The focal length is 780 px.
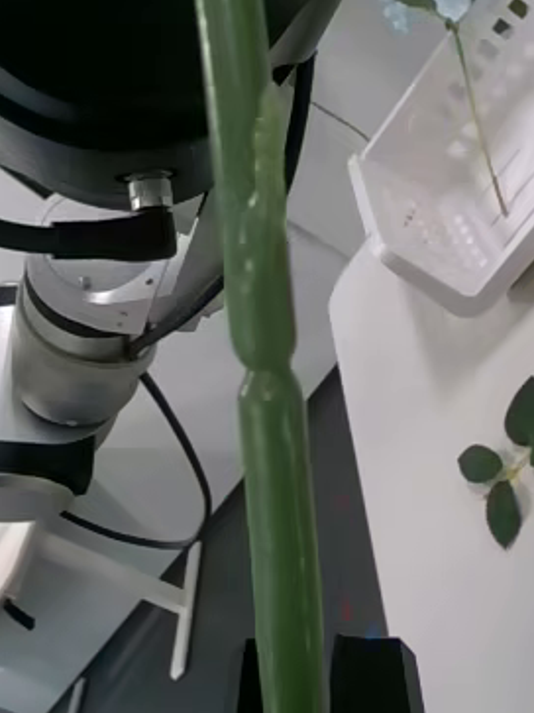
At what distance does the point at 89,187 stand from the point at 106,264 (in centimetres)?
13.7

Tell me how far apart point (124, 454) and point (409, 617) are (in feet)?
7.933

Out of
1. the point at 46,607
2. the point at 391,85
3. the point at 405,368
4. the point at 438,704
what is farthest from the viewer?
the point at 46,607

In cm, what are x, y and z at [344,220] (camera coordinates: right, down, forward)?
(25.4, -44.5, 249.1)

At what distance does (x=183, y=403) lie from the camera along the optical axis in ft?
9.336

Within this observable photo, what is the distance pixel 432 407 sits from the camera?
67.5 cm

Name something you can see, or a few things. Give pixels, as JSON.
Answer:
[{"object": "green stem", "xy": [252, 295]}]

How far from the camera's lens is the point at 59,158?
164mm

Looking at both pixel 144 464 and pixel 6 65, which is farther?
pixel 144 464

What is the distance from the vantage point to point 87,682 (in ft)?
12.408

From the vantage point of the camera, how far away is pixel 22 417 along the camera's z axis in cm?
42.0

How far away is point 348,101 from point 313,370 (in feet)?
3.259

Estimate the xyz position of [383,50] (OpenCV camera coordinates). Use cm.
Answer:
(34.1, -89.8, 217.2)

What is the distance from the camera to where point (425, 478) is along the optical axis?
0.632 metres

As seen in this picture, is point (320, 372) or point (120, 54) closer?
point (120, 54)

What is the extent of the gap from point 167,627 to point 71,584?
43.8cm

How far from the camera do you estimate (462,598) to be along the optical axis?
527 millimetres

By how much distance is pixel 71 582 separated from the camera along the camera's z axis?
3291 millimetres
